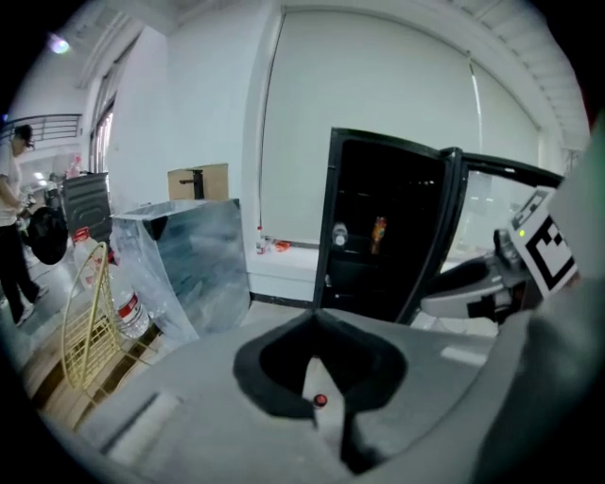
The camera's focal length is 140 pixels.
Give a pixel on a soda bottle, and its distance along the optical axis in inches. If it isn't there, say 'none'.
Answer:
(380, 231), 25.0 inches
